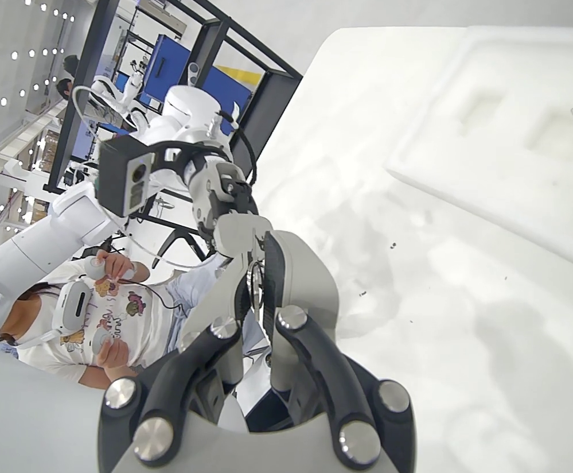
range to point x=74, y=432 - 33 cm
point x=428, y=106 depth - 38 cm
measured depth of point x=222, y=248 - 23 cm
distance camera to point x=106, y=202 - 24 cm
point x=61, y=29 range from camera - 465 cm
